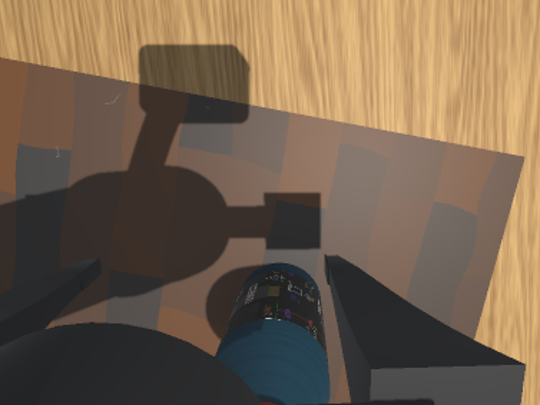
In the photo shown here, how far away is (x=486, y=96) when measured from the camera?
23.5cm

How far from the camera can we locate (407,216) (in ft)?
0.825

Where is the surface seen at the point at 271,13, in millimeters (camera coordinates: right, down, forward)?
(2, -111, 238)

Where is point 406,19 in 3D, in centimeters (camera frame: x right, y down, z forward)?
(8.1, -10.8, 23.1)

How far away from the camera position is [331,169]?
25.0 cm

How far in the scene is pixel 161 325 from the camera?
0.278 meters

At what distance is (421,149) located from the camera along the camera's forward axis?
0.798 ft

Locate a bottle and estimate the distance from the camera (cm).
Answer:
[278, 337], 17.1 cm

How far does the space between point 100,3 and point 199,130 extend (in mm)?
91

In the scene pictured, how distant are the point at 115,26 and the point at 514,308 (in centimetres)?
30.8

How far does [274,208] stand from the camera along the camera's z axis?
25.8cm

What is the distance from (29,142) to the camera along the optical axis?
263 millimetres

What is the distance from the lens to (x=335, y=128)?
246 millimetres
